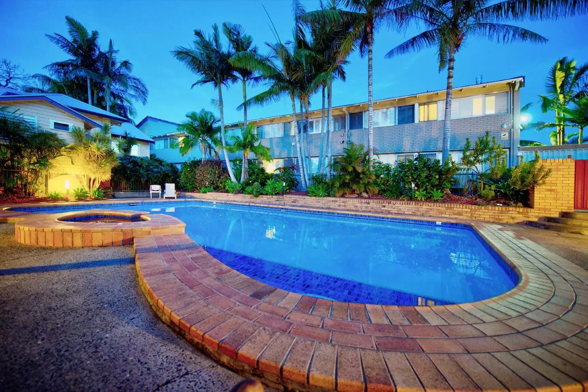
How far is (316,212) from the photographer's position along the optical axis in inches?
398

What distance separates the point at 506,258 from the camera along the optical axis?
12.5 feet

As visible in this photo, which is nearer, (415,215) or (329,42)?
(415,215)

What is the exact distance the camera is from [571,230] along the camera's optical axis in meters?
5.76

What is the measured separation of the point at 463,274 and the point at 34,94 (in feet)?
59.9

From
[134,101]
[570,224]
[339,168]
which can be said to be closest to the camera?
[570,224]

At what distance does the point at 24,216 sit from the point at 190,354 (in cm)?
740

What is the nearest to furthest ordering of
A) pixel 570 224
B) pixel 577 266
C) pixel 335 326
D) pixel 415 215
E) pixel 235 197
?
pixel 335 326 < pixel 577 266 < pixel 570 224 < pixel 415 215 < pixel 235 197

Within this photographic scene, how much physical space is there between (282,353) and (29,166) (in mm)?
14771

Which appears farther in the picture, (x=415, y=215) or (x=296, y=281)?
(x=415, y=215)

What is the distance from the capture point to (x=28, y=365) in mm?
1521

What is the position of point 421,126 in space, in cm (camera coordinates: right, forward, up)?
(698, 1321, 381)

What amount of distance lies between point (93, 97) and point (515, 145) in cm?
3560

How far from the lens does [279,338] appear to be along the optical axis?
1686 millimetres

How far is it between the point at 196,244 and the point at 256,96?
12.4 m

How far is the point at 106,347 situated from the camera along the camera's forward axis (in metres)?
1.71

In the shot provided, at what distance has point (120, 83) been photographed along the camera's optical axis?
24.5m

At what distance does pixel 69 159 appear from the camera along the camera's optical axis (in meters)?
12.4

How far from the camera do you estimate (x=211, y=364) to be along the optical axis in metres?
1.62

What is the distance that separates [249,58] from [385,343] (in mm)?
13958

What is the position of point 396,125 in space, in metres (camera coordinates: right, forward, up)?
(5.97, 13.94, 4.10)

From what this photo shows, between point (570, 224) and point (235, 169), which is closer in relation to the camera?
point (570, 224)

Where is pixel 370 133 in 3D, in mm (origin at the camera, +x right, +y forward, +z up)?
(3425, 10836, 2834)
